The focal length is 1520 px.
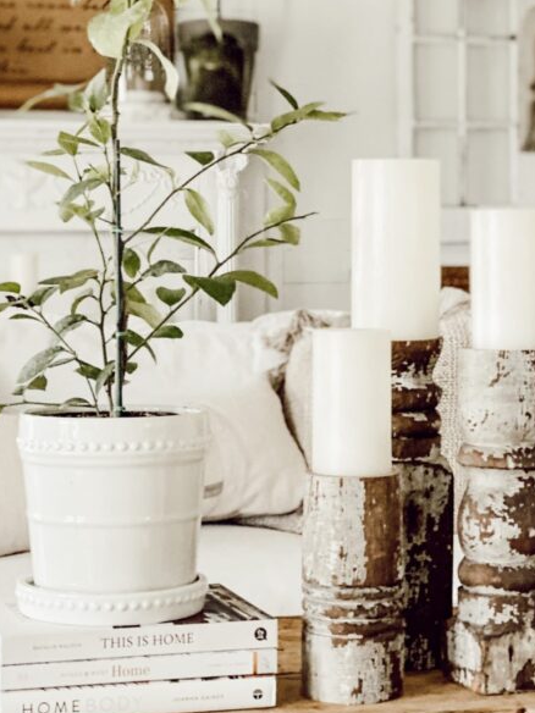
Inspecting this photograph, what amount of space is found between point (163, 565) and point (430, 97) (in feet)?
13.2

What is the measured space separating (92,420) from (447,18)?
413cm

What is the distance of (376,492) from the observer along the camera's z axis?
1301 mm

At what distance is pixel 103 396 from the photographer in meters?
2.52

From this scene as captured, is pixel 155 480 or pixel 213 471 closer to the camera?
pixel 155 480

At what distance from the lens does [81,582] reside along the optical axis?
1328 mm

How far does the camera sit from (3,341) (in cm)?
264

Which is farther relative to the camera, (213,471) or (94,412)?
(213,471)

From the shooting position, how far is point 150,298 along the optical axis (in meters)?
2.77

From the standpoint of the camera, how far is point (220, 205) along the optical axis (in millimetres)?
2599

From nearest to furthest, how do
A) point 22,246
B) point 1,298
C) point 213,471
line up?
point 213,471
point 1,298
point 22,246

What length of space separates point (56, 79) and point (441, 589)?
3687mm

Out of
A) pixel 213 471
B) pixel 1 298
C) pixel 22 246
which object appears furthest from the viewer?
pixel 22 246

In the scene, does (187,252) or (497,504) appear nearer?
(497,504)

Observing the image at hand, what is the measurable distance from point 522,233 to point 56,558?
1.65 ft

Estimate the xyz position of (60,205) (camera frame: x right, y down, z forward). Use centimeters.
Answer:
(-20, -14, 143)

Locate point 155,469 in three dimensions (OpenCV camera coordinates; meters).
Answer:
(-0.10, 0.10, 1.33)

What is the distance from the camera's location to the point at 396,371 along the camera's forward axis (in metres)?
1.42

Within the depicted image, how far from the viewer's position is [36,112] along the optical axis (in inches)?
191

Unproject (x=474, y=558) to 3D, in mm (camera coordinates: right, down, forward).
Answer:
(188, 183, 1384)

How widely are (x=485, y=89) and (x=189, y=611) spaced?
4119mm

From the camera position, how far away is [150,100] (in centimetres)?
472

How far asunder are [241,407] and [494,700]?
4.21 ft
